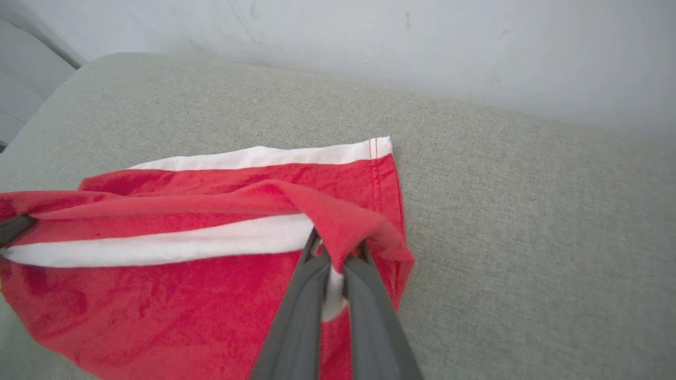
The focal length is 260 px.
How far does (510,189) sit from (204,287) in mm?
235

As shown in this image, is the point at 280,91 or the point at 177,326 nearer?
the point at 177,326

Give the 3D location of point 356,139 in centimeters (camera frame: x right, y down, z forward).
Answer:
(1.8, -4.7, 24.1)

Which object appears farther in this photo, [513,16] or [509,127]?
[513,16]

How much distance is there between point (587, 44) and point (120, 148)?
1.644 ft

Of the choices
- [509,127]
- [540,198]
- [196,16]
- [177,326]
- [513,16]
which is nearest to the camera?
[177,326]

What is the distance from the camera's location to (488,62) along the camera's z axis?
0.307 m

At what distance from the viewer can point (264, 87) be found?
0.985ft

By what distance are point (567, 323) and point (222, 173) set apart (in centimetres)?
27.1

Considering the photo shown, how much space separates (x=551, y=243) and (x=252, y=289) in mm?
205

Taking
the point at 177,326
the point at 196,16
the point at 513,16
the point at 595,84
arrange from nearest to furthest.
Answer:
1. the point at 177,326
2. the point at 513,16
3. the point at 595,84
4. the point at 196,16

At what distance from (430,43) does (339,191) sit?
23.8 centimetres

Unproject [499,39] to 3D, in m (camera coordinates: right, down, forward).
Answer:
(0.179, -0.166, 0.279)

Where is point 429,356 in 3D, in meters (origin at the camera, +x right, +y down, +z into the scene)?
(0.055, 0.099, 0.153)

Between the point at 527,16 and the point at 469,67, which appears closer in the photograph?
the point at 527,16

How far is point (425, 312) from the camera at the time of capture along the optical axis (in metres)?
0.164

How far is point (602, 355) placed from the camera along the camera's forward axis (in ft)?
0.464

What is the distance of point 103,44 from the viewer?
59.4 cm

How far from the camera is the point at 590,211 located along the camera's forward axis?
182 mm

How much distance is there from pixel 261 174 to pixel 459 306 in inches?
6.94

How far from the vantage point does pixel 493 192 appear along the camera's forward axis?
198mm

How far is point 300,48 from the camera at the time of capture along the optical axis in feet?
1.293

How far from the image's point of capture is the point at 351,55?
37.1 centimetres
